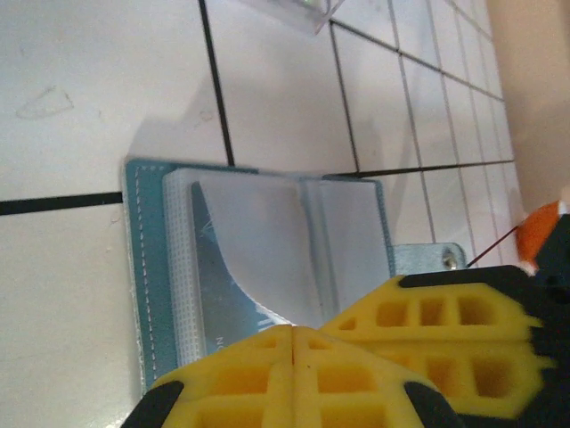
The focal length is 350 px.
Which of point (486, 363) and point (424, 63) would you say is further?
point (424, 63)

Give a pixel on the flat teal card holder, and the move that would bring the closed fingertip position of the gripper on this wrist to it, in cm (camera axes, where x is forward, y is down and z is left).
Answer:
(268, 250), offset (4.8, -2.1, 0.7)

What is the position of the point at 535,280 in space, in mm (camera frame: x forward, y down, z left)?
(103, 19, -74)

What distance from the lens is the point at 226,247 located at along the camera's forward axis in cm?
12.7

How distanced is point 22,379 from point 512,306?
0.437ft

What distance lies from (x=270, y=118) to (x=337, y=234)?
66 millimetres

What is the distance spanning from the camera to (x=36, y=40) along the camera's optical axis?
10.3 cm

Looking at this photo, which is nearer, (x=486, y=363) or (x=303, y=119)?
(x=486, y=363)

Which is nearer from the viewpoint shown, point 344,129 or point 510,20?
point 344,129

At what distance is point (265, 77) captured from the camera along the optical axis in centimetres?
17.2

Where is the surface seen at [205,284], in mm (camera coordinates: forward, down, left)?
(120, 23, 27)

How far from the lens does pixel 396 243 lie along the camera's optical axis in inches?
9.67

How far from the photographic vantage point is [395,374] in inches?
2.63

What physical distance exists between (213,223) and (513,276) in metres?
0.097

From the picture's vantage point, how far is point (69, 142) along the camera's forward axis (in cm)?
10.6

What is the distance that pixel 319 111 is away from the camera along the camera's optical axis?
0.656ft

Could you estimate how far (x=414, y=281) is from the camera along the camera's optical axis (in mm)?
118

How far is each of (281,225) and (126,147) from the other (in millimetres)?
67
